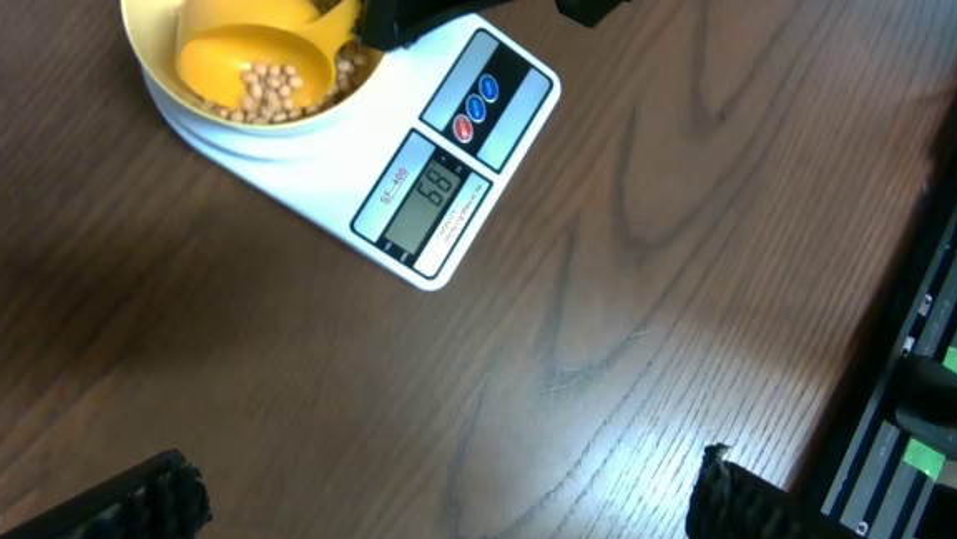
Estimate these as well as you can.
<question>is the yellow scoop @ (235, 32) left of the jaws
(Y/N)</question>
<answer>Y</answer>
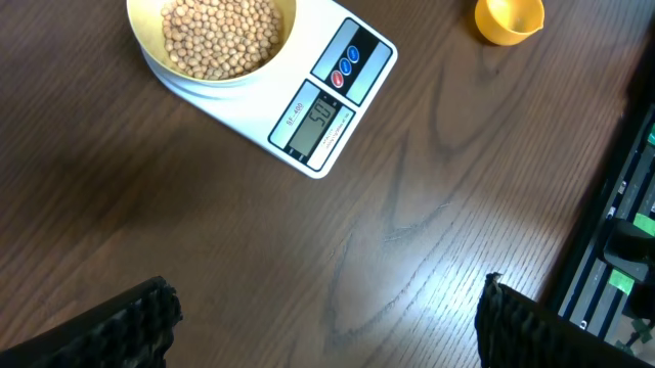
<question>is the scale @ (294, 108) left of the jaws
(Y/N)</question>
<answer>Y</answer>
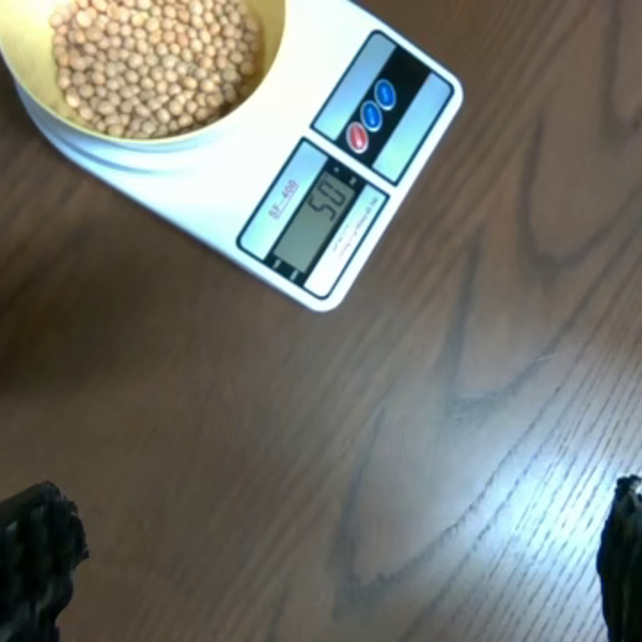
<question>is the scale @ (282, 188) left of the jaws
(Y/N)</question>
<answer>Y</answer>
